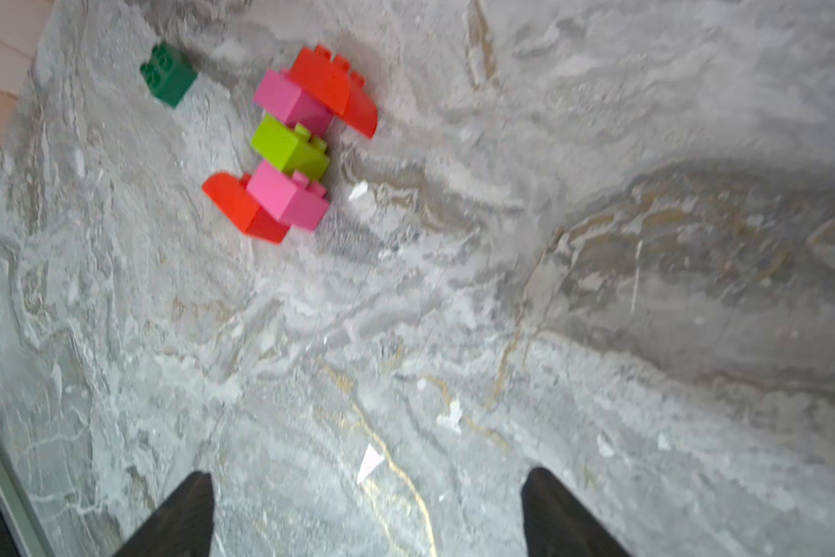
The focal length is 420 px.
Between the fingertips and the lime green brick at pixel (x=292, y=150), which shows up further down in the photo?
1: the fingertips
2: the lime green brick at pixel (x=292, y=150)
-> 1
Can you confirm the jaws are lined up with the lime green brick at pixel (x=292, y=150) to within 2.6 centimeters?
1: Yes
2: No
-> 2
